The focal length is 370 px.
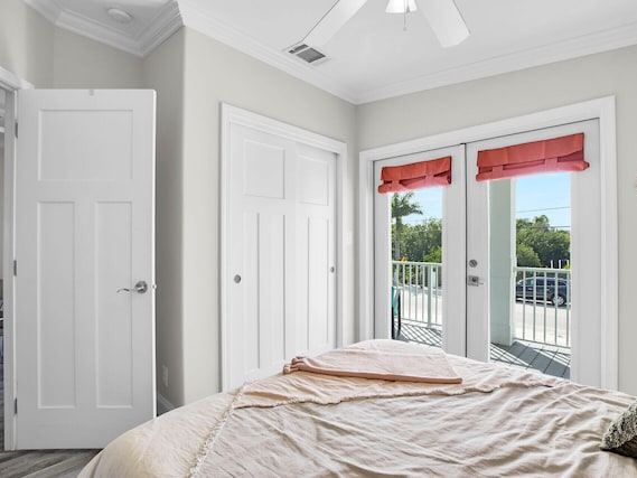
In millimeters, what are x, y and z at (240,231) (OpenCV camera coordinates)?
(-575, -58, 2725)

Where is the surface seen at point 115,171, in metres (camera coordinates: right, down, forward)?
(-1.19, -0.40, 2.19)

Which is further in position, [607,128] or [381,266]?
[381,266]

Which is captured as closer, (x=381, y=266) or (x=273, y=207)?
(x=273, y=207)

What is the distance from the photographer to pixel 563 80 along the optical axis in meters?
2.58

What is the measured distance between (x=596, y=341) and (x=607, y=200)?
3.17 ft

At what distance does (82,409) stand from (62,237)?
3.27 feet

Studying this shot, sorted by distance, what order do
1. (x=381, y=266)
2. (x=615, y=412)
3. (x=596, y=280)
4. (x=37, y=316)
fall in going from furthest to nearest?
(x=381, y=266) > (x=596, y=280) > (x=37, y=316) > (x=615, y=412)

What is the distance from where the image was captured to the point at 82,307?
7.10 ft

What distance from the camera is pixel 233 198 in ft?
8.78

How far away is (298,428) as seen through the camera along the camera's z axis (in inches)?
45.4

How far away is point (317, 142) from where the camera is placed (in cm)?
326

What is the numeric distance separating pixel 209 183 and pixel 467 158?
209 cm

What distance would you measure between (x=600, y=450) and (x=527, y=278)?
79.1 inches

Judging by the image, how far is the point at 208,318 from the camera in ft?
8.16

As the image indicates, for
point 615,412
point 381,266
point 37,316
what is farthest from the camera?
point 381,266

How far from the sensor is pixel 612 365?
238cm

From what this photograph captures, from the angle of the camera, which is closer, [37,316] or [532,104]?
[37,316]

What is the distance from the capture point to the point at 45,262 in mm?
2138

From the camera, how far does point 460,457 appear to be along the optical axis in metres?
1.00

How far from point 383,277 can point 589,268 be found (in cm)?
163

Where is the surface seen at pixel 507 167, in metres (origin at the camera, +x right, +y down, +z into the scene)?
(1.47, -0.56, 2.87)

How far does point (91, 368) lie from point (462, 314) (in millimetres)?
2691
